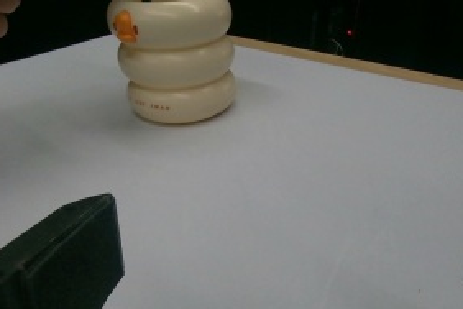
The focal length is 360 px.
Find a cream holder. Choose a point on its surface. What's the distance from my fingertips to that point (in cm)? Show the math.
Where the fingertips would meet: pixel (293, 224), depth ≈ 11.2 cm
Cream holder: pixel (174, 50), depth ≈ 28.0 cm
Ahead = object depth - fingertip depth = 28.0 - 11.2 = 16.8 cm
Right of the fingertips ≈ -8.0 cm
Down from the fingertips ≈ -12.5 cm
Distance = √(ahead² + right² + down²) = √(16.8² + (-8.0)² + (-12.5)²) = 22.4 cm
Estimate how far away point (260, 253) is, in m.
0.198
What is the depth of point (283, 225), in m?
0.215
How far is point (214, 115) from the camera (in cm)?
32.9
